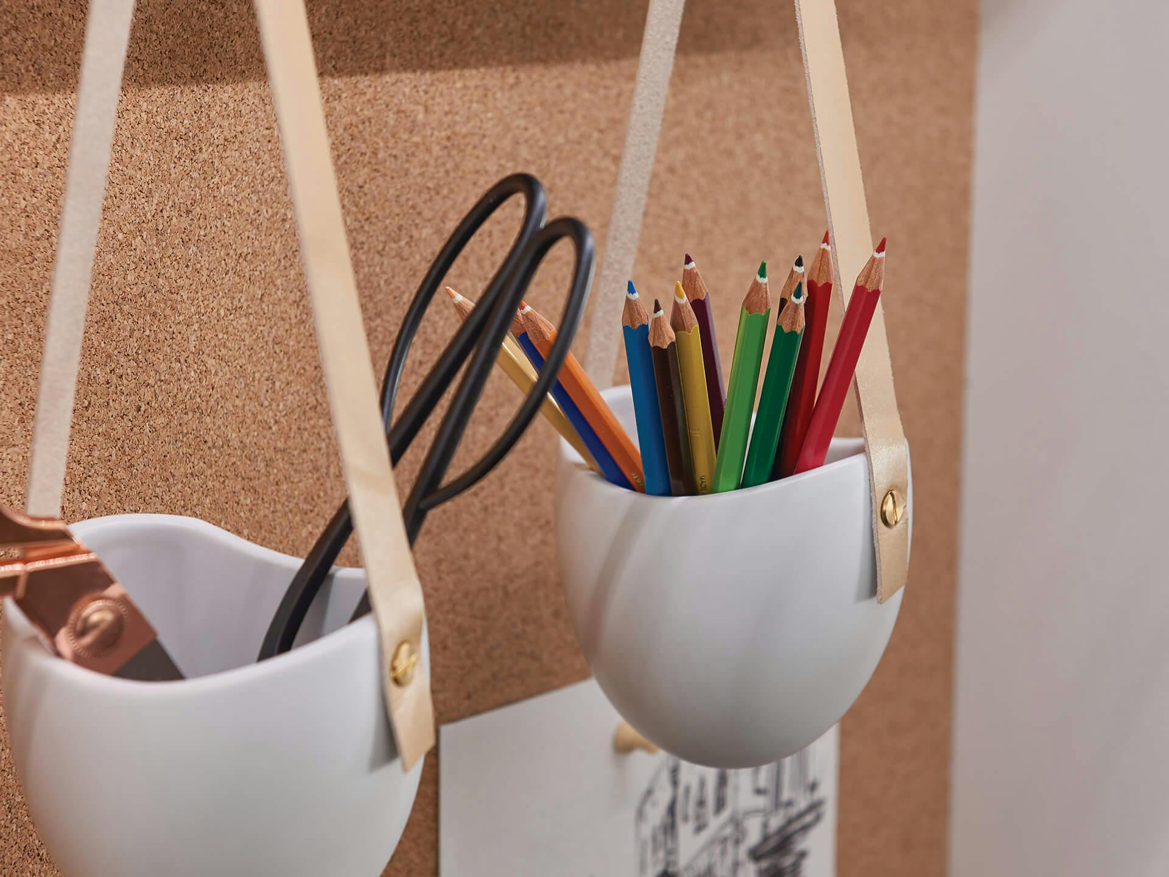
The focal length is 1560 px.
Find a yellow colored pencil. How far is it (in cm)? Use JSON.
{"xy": [693, 390], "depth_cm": 42.4}
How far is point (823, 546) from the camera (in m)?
0.422
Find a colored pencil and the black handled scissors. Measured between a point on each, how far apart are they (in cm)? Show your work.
Colored pencil: at (807, 363), depth ≈ 43.6 cm
Black handled scissors: at (444, 373), depth ≈ 38.7 cm
Gap across the image ≈ 9.7 cm
Depth gap = 43.6 − 38.7 = 4.9 cm
Total distance = √(gap across the image² + depth gap²) = √(9.7² + 4.9²) = 10.9 cm
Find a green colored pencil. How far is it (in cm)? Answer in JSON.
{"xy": [744, 382], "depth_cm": 42.3}
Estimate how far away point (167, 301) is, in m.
0.463
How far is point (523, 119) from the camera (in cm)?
54.4
